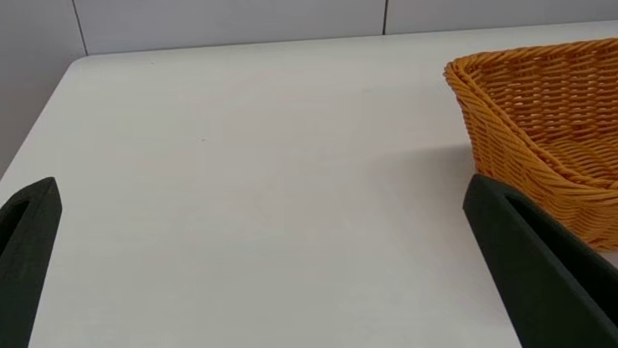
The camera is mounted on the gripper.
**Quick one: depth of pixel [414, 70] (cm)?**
Pixel [414, 70] sits about 64.9 cm away.

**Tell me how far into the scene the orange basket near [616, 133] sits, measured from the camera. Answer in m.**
The depth is 0.517 m.

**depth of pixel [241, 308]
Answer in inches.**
That's 14.3 in.

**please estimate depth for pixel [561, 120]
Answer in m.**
Depth: 0.505 m.

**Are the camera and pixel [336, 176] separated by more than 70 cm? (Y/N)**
N

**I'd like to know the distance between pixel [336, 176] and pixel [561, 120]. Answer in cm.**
Close to 19.9 cm.

